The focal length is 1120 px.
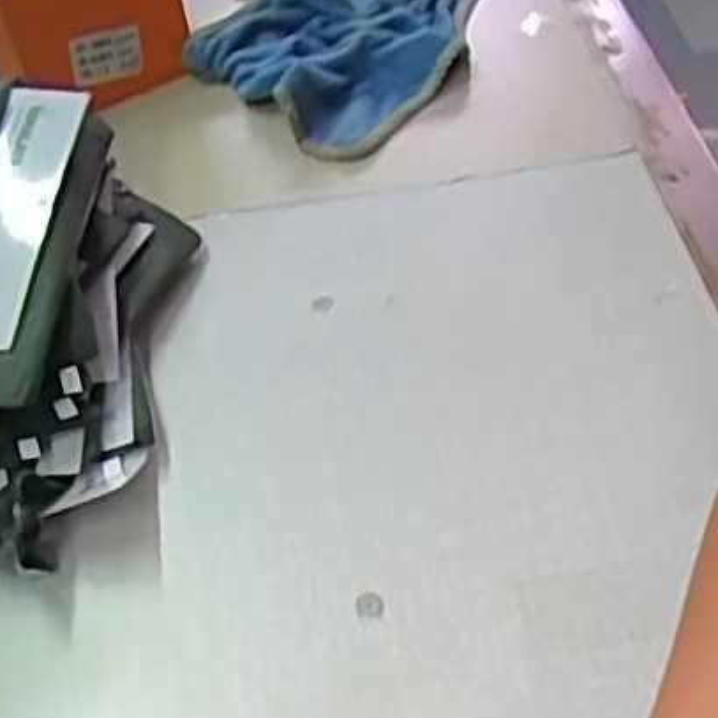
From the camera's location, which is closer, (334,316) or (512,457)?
(512,457)

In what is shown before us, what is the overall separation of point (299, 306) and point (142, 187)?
16.0 centimetres

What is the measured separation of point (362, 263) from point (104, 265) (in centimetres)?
18.1

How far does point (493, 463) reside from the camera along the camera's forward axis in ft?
2.17

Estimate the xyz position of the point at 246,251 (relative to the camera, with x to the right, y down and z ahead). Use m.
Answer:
(-0.082, -0.078, 0.828)

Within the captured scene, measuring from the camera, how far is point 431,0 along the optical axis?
1089 millimetres

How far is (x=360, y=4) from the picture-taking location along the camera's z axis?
3.484ft

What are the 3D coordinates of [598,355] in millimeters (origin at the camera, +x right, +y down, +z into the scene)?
(153, -2, 715)

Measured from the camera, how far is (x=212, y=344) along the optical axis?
747mm

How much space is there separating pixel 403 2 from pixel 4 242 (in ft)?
1.77

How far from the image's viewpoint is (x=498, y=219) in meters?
0.84

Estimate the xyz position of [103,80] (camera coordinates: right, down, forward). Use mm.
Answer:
(-227, -247, 1020)

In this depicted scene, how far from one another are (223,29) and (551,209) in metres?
0.37

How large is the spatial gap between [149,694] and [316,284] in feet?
1.07

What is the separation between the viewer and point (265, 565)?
0.61 meters

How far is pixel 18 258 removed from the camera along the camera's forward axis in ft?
2.20

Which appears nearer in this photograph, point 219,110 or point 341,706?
point 341,706

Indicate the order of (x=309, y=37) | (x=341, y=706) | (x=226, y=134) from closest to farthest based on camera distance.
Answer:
(x=341, y=706) < (x=226, y=134) < (x=309, y=37)

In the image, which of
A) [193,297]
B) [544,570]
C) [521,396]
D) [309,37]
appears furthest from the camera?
[309,37]

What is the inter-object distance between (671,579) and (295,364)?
278 mm

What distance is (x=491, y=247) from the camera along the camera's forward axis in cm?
81.7

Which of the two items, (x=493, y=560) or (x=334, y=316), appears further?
(x=334, y=316)

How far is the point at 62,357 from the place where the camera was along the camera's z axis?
65.8 centimetres
